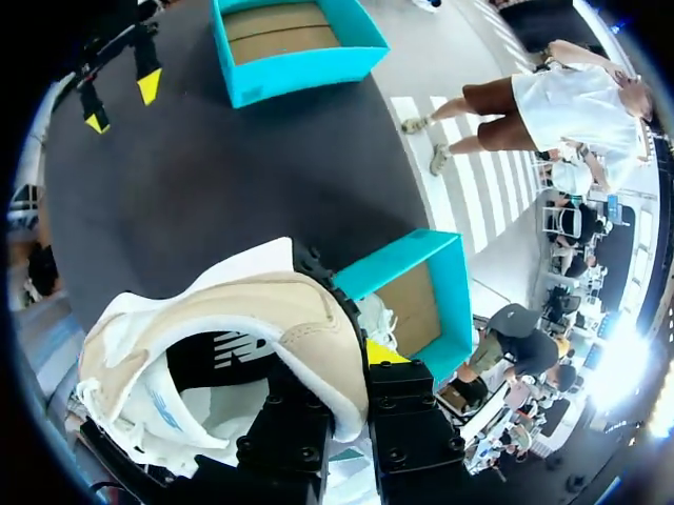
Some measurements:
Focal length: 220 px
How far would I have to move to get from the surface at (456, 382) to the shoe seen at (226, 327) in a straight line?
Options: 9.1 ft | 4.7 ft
9.1 ft
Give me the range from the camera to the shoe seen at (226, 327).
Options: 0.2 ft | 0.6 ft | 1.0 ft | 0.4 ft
0.2 ft
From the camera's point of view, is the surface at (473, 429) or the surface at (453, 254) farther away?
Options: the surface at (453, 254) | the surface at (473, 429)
the surface at (473, 429)
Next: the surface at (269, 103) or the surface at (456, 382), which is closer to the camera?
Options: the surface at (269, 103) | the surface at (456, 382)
the surface at (269, 103)
